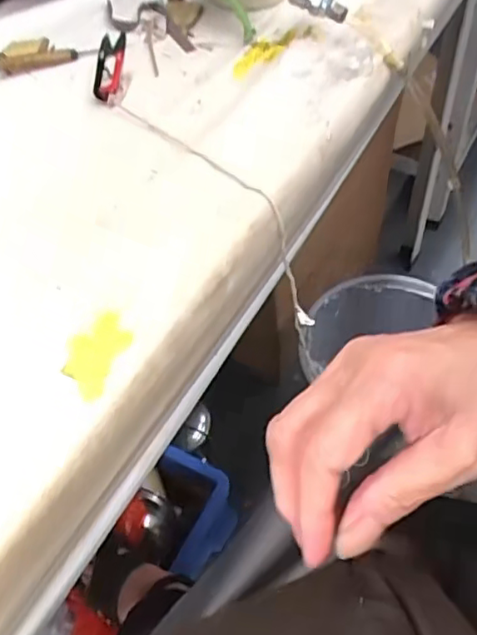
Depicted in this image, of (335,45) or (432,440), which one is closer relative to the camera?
(432,440)

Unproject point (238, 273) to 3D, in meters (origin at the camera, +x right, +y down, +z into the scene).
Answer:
(0.000, -0.030, 0.426)

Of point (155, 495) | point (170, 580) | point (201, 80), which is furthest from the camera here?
point (155, 495)

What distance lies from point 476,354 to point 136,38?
1.426 ft

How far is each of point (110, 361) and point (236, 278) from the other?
0.11m

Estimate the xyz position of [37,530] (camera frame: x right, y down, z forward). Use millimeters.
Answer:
(-106, 112, 333)

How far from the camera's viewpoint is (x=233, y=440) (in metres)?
0.96

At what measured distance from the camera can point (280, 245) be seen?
0.46m

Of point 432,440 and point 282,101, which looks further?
point 282,101

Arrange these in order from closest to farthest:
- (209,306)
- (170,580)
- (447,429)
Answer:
(447,429) → (209,306) → (170,580)

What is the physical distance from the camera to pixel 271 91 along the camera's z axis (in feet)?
1.64

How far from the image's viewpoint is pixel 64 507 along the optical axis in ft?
1.14

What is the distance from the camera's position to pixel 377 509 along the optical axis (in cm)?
22.5

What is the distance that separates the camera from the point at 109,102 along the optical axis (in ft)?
1.61

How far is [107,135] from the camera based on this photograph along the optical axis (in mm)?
477

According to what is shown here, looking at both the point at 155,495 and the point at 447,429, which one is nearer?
the point at 447,429

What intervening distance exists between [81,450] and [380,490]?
18.3 cm

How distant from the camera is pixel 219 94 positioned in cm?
48.5

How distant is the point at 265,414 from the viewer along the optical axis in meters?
1.01

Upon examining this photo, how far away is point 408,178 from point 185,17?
648 millimetres

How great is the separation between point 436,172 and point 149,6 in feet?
1.96

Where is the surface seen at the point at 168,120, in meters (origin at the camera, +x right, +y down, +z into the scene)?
(-0.053, -0.149, 0.467)

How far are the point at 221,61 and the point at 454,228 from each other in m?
0.76
